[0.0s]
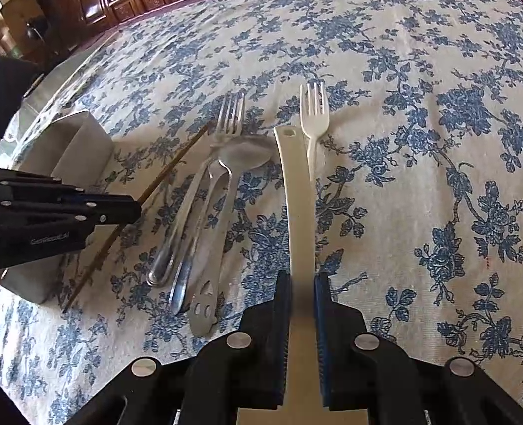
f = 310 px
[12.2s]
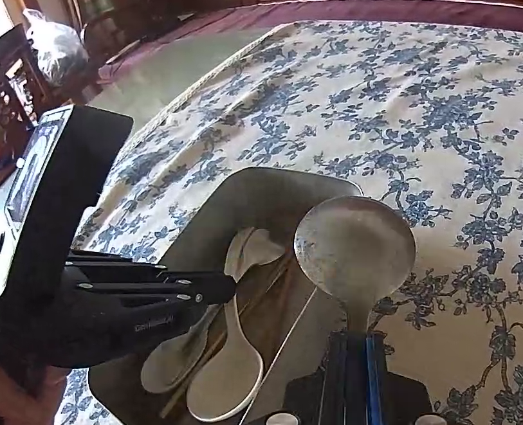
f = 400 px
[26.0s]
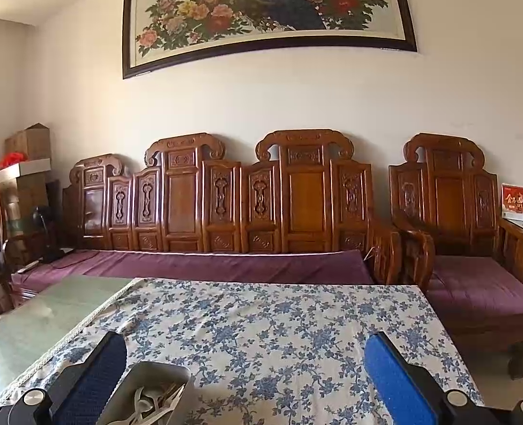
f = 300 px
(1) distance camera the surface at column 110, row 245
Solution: 1.784 m
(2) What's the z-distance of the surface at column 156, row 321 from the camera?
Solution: 0.726 m
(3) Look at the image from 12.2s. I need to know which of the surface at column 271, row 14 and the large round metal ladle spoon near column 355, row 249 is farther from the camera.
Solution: The surface at column 271, row 14
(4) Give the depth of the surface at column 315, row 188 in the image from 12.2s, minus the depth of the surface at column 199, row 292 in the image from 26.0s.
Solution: -0.592 m
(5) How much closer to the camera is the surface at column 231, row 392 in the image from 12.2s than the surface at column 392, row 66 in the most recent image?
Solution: 1.170 m
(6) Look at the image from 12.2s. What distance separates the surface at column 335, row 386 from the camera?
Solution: 0.091 m
